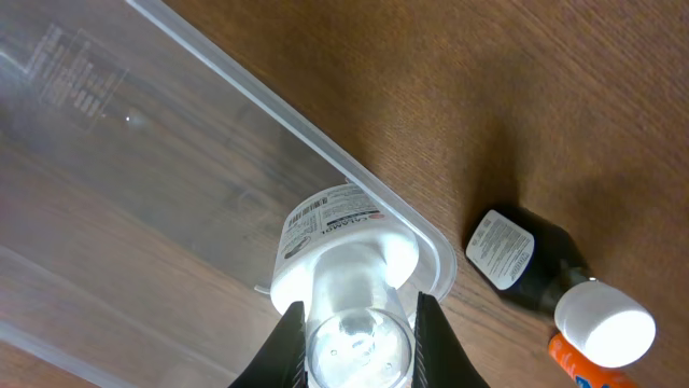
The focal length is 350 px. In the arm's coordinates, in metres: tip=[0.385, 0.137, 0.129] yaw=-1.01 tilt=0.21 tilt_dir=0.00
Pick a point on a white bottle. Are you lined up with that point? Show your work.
White bottle: pixel (348, 251)
Where the gripper would land: (340, 321)
Error right in the picture ≈ 0.004 m
Error up in the picture ≈ 0.013 m
Picture right, in the arm's axes = (cos(yaw), sin(yaw)) = (cos(-1.01), sin(-1.01)) = (0.532, -0.847)
Picture up, in the arm's axes = (-sin(yaw), cos(yaw)) = (0.847, 0.532)
Move = error right * picture right + error up * picture up = 0.004 * (0.532, -0.847) + 0.013 * (0.847, 0.532) = (0.013, 0.004) m
New position = tip + move = (0.385, 0.137) + (0.013, 0.004) = (0.398, 0.141) m
Length of the move = sqrt(0.013^2 + 0.004^2) = 0.014 m
Lined up (within 0.02 m)? 0.014 < 0.02, so yes
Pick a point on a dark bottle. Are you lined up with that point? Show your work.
Dark bottle: pixel (522, 252)
Where the gripper would land: (340, 321)
Error right in the picture ≈ 0.106 m
Error up in the picture ≈ -0.021 m, ignoring height (the point only appears above the landing spot because of the viewpoint)
Picture right, in the arm's axes = (cos(yaw), sin(yaw)) = (cos(-1.01), sin(-1.01)) = (0.532, -0.847)
Picture up, in the arm's axes = (-sin(yaw), cos(yaw)) = (0.847, 0.532)
Move = error right * picture right + error up * picture up = 0.106 * (0.532, -0.847) + (-0.021) * (0.847, 0.532) = (0.039, -0.101) m
New position = tip + move = (0.385, 0.137) + (0.039, -0.101) = (0.424, 0.036) m
Length of the move = sqrt(0.039^2 + (-0.101)^2) = 0.108 m
Lined up (within 0.02 m)? 0.108 >= 0.02, so no
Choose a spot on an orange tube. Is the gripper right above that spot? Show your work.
Orange tube: pixel (563, 354)
Where the gripper would land: (340, 321)
Error right in the picture ≈ 0.184 m
Error up in the picture ≈ -0.127 m
Picture right, in the arm's axes = (cos(yaw), sin(yaw)) = (cos(-1.01), sin(-1.01)) = (0.532, -0.847)
Picture up, in the arm's axes = (-sin(yaw), cos(yaw)) = (0.847, 0.532)
Move = error right * picture right + error up * picture up = 0.184 * (0.532, -0.847) + (-0.127) * (0.847, 0.532) = (-0.010, -0.223) m
New position = tip + move = (0.385, 0.137) + (-0.010, -0.223) = (0.375, -0.086) m
Length of the move = sqrt((-0.010)^2 + (-0.223)^2) = 0.223 m
Lined up (within 0.02 m)? 0.223 >= 0.02, so no
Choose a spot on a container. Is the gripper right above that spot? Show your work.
Container: pixel (164, 162)
Where the gripper would land: (340, 321)
Error right in the picture ≈ -0.094 m
Error up in the picture ≈ 0.021 m
Picture right, in the arm's axes = (cos(yaw), sin(yaw)) = (cos(-1.01), sin(-1.01)) = (0.532, -0.847)
Picture up, in the arm's axes = (-sin(yaw), cos(yaw)) = (0.847, 0.532)
Move = error right * picture right + error up * picture up = -0.094 * (0.532, -0.847) + 0.021 * (0.847, 0.532) = (-0.032, 0.091) m
New position = tip + move = (0.385, 0.137) + (-0.032, 0.091) = (0.353, 0.228) m
Length of the move = sqrt((-0.032)^2 + 0.091^2) = 0.096 m
Lined up (within 0.02 m)? 0.096 >= 0.02, so no
